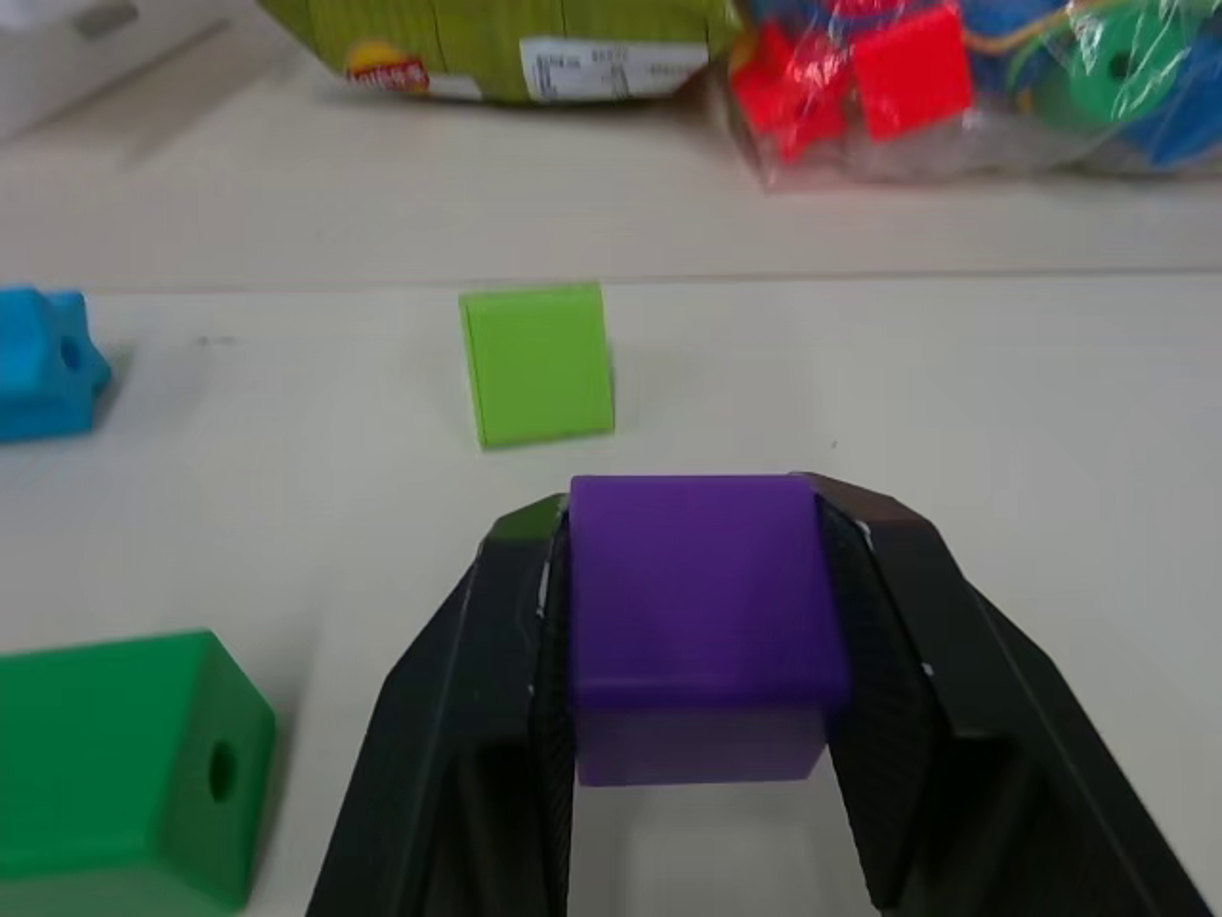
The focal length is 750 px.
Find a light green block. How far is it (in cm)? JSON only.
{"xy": [539, 358], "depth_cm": 15.6}
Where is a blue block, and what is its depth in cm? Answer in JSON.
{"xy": [41, 362], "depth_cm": 15.4}
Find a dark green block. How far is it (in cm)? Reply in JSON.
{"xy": [119, 767], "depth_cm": 8.2}
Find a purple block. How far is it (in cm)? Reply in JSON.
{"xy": [699, 614], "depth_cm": 7.6}
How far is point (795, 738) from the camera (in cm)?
8.1
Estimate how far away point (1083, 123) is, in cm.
25.1
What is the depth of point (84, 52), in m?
0.298
